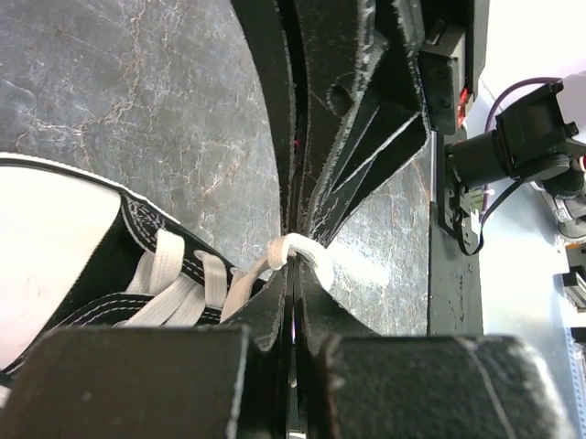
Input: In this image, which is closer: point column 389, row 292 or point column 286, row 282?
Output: Point column 286, row 282
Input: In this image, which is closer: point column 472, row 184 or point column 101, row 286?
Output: Point column 101, row 286
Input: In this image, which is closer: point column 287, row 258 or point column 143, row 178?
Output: Point column 287, row 258
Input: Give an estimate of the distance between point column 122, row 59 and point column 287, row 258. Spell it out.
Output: Sixteen centimetres
